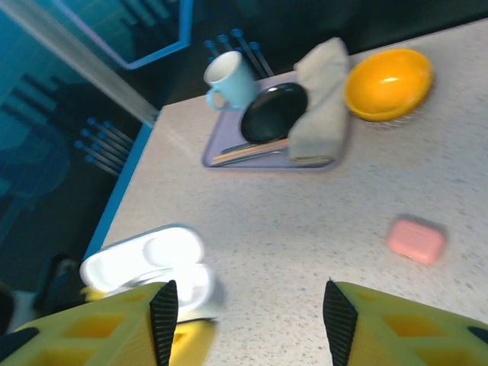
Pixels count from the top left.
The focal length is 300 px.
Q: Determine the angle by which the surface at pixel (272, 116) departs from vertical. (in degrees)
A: about 86 degrees
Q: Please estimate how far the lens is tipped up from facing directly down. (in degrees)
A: about 44 degrees
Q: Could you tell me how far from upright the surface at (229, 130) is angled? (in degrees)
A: about 89 degrees
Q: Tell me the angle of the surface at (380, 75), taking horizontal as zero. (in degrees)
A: about 54 degrees
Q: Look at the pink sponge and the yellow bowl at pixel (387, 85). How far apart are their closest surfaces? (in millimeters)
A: about 126 millimeters
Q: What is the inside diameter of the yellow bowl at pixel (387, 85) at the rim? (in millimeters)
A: about 101 millimeters
